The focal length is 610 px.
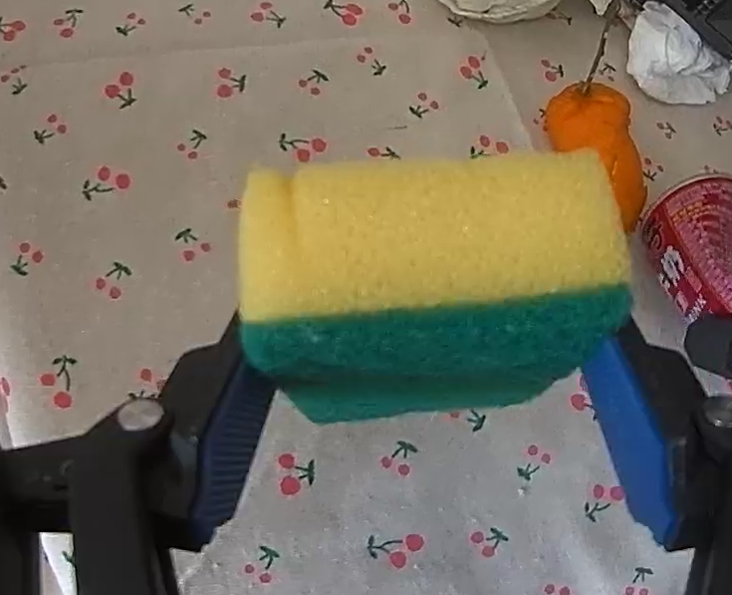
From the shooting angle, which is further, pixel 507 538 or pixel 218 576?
pixel 507 538

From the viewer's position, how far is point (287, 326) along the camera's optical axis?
0.089 meters

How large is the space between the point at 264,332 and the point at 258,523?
12.0cm

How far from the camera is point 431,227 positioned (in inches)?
3.55

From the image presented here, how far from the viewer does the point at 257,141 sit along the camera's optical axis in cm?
22.8

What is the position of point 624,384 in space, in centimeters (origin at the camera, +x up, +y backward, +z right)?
(-1.5, -8.9, 3.9)

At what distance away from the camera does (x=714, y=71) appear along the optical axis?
0.277 m

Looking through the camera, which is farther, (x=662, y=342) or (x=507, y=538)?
(x=662, y=342)

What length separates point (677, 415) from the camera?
79mm

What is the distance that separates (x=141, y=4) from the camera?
0.234 metres

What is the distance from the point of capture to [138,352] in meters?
0.195

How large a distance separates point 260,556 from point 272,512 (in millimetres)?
16

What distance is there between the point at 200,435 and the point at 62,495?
0.023 metres

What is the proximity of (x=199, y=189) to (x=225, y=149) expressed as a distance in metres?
0.019

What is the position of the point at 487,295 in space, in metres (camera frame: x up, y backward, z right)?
(0.000, -0.088, 0.017)

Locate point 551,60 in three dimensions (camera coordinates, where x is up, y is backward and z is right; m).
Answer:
(0.114, -0.274, 0.091)

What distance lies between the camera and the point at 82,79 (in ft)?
0.715

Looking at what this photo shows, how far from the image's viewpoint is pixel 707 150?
0.279 m

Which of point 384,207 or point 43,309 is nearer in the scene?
point 384,207

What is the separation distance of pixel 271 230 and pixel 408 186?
0.022 meters

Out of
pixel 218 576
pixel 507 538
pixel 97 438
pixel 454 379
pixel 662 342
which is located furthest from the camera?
pixel 662 342

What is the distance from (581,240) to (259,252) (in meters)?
0.048

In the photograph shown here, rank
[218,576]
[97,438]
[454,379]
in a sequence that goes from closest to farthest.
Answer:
1. [97,438]
2. [454,379]
3. [218,576]
